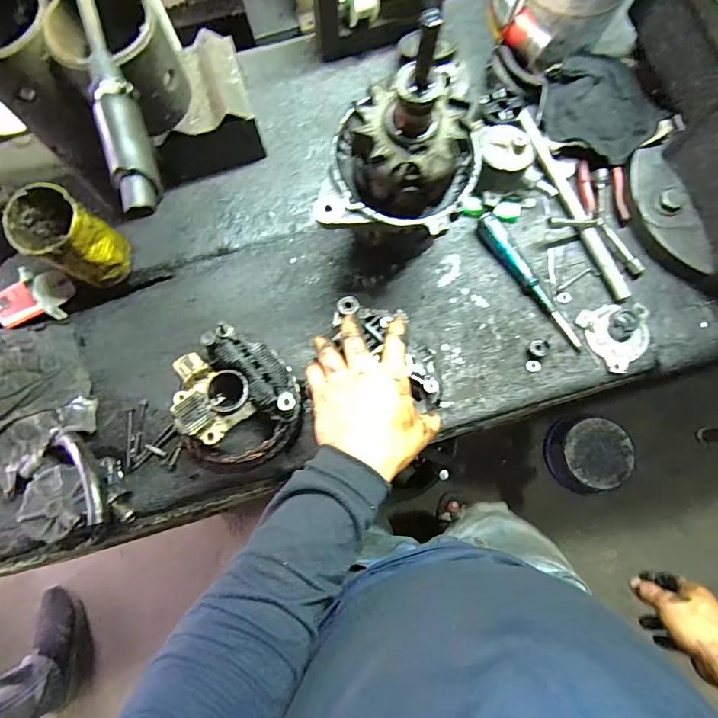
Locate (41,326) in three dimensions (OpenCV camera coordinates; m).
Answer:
(-0.390, -0.040, 0.530)

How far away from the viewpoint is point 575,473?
1.208 metres

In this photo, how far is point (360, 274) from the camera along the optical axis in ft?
1.792

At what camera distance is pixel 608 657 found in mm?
237

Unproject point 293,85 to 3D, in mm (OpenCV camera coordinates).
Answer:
(-90, -377, 594)

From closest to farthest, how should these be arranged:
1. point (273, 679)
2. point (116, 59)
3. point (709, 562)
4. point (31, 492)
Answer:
point (273, 679), point (116, 59), point (31, 492), point (709, 562)

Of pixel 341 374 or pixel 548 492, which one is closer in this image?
pixel 341 374

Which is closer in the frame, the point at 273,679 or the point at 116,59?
the point at 273,679

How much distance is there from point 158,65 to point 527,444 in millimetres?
1235

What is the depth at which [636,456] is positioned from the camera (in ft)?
3.988

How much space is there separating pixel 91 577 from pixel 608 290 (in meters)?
1.481

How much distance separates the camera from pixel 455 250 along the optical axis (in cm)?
55.1

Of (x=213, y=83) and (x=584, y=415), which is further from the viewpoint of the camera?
(x=584, y=415)

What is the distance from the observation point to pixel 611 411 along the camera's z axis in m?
1.205

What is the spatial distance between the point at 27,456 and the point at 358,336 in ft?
1.312

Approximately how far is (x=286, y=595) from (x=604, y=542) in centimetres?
124.9

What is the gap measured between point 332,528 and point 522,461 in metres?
1.092

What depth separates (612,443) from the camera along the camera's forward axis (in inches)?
47.56

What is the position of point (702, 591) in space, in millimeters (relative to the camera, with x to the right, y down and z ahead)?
(410, 277, 515)

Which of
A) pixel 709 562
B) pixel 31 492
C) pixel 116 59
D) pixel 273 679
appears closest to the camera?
pixel 273 679

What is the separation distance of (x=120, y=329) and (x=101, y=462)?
160mm

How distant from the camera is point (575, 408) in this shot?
1.195 meters

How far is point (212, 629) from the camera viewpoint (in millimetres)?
279
